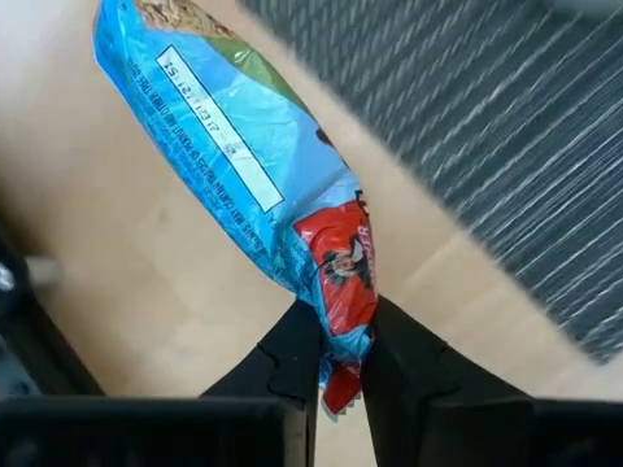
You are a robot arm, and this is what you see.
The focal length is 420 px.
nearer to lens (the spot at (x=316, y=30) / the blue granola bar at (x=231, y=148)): The blue granola bar at (x=231, y=148).
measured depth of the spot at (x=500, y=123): 0.159 meters.
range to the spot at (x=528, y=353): 0.159 meters.
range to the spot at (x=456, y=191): 0.162 meters.
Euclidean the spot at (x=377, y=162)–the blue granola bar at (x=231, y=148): 0.081 meters.
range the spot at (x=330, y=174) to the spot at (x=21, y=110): 0.189 meters.
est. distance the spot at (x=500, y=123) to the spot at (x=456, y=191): 0.029 meters.
